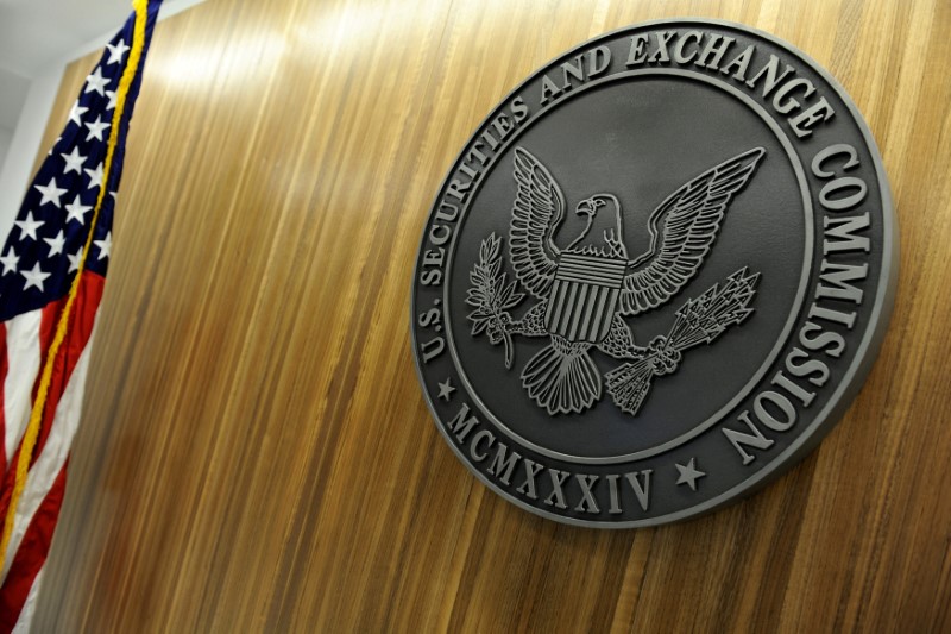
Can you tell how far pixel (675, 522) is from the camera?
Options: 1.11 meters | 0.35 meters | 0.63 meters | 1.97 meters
1.97 meters
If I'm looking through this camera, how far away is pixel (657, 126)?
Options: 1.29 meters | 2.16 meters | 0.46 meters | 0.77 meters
2.16 meters
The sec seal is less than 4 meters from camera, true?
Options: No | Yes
Yes
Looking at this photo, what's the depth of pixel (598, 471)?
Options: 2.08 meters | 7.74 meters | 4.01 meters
2.08 meters
